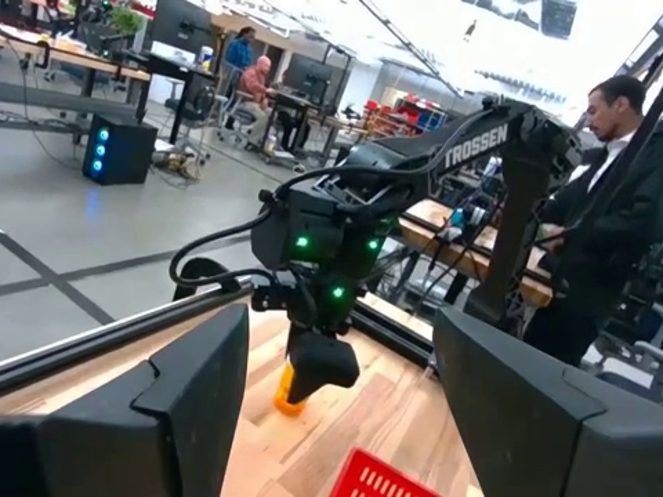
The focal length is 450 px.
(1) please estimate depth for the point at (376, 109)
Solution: 479 cm
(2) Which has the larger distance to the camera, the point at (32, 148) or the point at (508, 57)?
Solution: the point at (508, 57)
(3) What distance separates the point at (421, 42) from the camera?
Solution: 475 cm
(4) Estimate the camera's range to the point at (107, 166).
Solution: 336 cm
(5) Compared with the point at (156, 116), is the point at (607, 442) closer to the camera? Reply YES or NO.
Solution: YES
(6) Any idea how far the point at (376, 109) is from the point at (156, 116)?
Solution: 231 cm
